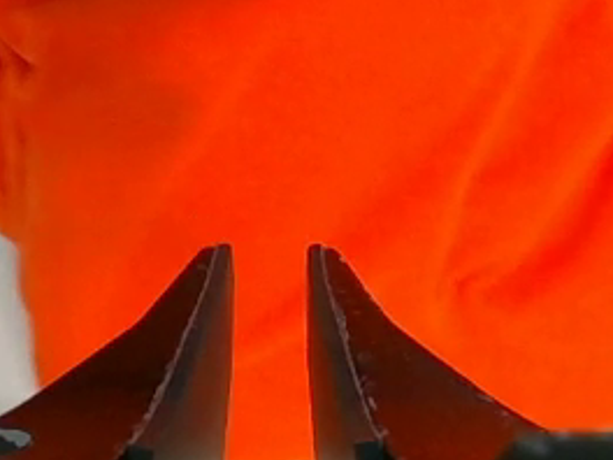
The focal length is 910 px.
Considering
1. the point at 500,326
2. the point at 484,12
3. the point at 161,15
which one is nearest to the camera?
the point at 161,15

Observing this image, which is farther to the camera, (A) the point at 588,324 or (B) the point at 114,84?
(A) the point at 588,324

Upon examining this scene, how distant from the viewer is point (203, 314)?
4.35 inches

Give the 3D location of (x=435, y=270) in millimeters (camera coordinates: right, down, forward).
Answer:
(34, 10, 245)

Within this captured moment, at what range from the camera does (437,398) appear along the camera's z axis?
85 mm

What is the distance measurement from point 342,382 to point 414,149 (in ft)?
0.457

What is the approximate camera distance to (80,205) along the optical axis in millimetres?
219

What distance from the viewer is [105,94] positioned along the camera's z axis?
202 mm

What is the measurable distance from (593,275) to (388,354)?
0.177 meters

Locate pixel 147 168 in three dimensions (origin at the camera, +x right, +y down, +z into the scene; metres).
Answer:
(-0.038, -0.015, 0.214)

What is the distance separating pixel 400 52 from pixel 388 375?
0.438 feet

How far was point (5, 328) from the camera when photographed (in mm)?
308

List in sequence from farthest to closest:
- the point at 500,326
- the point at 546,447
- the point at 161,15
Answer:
1. the point at 500,326
2. the point at 161,15
3. the point at 546,447

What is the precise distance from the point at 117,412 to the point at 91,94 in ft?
0.437

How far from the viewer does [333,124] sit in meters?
0.214

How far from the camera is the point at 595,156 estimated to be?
24.7 centimetres

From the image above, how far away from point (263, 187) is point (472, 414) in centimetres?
14.3

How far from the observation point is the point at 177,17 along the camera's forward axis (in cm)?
19.5

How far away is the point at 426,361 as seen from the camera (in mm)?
97

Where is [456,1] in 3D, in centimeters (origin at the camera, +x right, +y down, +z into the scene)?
(3.5, -5.4, 21.4)

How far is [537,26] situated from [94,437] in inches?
7.22

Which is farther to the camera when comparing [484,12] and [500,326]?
[500,326]
